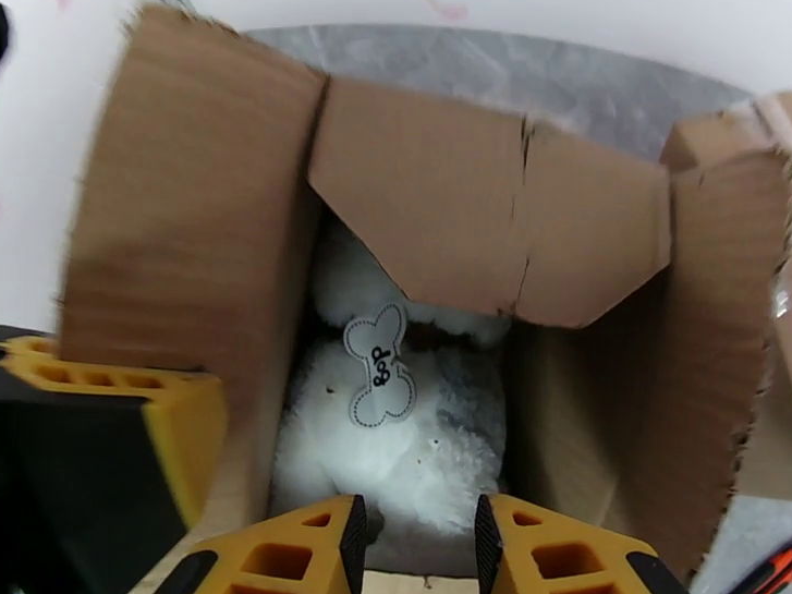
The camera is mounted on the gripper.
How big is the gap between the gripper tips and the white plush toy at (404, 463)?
3.4 inches.

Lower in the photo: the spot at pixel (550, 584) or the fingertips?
The spot at pixel (550, 584).

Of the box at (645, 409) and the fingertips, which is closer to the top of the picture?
The box at (645, 409).

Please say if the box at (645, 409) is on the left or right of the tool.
Right.

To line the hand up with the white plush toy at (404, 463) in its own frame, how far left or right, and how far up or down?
Left by 0.3 inches / down by 2.3 inches.

